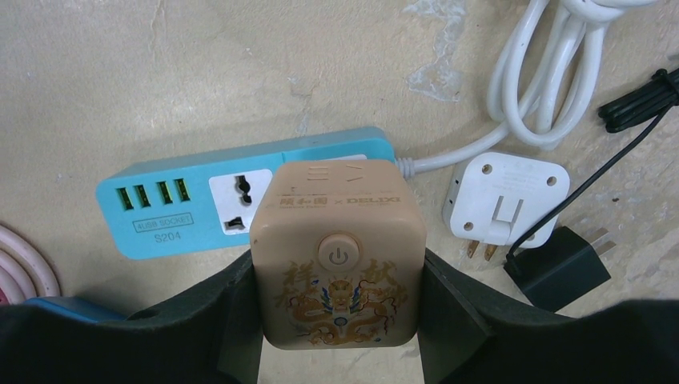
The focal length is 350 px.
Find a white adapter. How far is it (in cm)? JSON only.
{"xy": [508, 187], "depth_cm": 20.1}
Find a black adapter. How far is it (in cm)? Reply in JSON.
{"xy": [557, 271], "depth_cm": 20.7}
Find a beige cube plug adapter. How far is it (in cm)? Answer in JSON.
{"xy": [338, 231], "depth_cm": 10.8}
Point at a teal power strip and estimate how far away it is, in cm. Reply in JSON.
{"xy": [180, 202], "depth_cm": 18.3}
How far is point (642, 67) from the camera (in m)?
0.195
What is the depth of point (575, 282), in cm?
21.2
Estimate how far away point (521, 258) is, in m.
0.221
